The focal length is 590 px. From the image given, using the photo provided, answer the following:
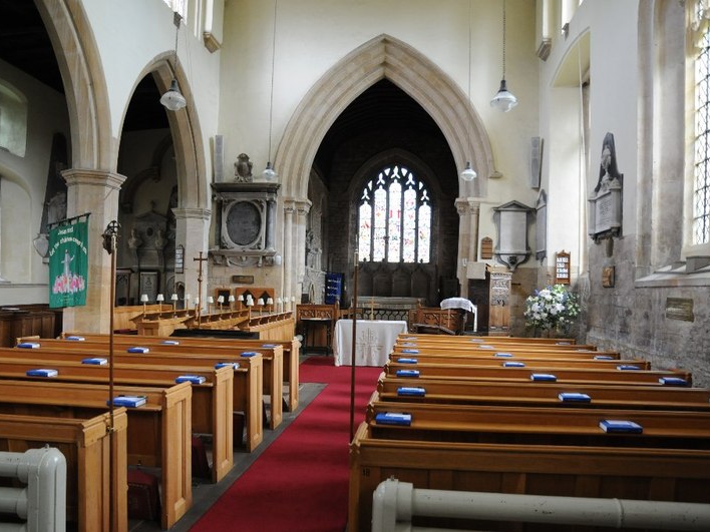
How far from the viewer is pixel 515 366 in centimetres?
466

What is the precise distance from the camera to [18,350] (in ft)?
16.0

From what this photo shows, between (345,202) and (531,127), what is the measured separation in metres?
9.17

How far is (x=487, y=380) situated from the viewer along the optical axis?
12.8 feet

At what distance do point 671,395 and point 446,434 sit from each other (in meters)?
1.71

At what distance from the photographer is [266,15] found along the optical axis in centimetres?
1300

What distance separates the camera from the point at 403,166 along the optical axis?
67.6 ft

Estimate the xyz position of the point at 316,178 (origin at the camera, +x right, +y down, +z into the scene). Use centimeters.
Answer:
(-120, -271, 1825)

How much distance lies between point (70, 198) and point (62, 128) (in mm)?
5424

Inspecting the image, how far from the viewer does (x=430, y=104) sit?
12715mm

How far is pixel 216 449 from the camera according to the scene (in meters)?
3.82

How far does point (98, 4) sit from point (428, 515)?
356 inches

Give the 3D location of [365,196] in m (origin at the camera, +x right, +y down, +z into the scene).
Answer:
(0.38, -2.44, 20.68)

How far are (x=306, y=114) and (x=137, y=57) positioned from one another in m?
3.96

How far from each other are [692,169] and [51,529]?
21.1ft

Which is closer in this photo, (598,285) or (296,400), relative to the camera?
(296,400)

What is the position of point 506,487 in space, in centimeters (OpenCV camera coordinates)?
(57, 83, 218)

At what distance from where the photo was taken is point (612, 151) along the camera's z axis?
24.4 feet

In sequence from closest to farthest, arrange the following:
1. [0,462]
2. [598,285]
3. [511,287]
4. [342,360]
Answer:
[0,462] < [598,285] < [342,360] < [511,287]

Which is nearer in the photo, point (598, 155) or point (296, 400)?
point (296, 400)

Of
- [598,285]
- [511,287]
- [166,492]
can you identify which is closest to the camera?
[166,492]

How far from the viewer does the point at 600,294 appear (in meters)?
7.85

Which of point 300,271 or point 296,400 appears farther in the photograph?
point 300,271
